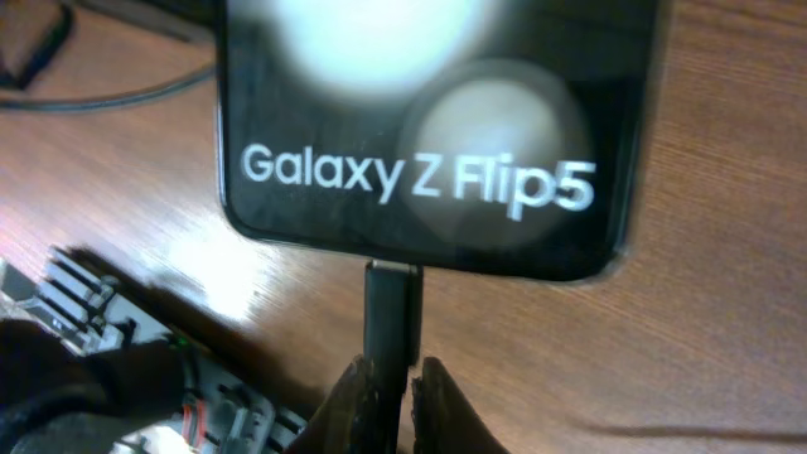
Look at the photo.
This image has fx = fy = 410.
The Euclidean distance from the gripper fingertips to the phone at pixel (433, 120) is 0.061 m.
